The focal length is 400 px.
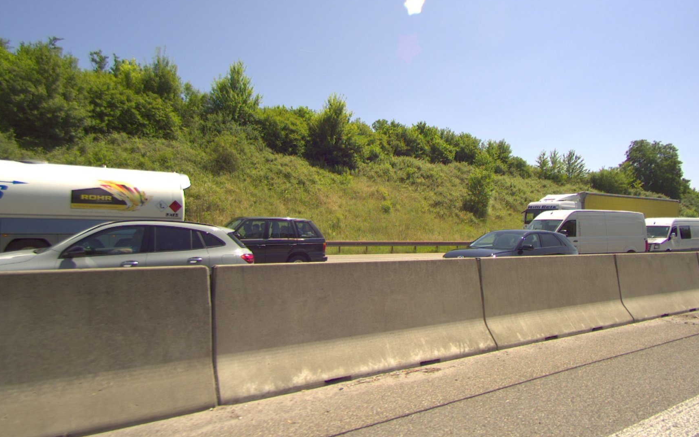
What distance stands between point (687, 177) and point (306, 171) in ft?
263

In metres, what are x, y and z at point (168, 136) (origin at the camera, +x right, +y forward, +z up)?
(-14.76, 32.38, 6.42)

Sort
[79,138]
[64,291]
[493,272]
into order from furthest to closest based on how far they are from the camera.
[79,138] > [493,272] > [64,291]

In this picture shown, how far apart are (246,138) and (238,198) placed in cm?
1013

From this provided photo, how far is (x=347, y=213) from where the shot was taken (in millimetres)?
31289

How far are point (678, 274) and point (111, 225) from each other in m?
10.9

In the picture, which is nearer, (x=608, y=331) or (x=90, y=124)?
(x=608, y=331)

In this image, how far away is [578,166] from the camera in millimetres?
62554

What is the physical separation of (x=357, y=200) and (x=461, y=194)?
1381 cm

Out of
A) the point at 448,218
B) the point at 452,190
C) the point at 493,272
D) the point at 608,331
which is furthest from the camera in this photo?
the point at 452,190

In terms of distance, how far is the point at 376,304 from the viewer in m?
4.44

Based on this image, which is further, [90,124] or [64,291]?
[90,124]

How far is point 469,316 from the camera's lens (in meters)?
5.24

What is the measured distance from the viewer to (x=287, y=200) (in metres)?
29.7

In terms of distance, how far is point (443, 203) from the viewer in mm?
38724

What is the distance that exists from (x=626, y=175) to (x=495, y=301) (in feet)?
259

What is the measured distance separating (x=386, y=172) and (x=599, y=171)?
43.9 m

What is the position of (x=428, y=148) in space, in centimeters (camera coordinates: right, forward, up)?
(990, 5042, 832)

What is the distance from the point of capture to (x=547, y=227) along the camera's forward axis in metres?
17.7

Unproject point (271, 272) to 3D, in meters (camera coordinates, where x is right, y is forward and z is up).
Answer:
(-0.76, 3.85, -0.50)

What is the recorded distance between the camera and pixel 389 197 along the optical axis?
36455 mm

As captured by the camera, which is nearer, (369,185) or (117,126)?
(117,126)

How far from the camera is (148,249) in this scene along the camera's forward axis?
599 cm
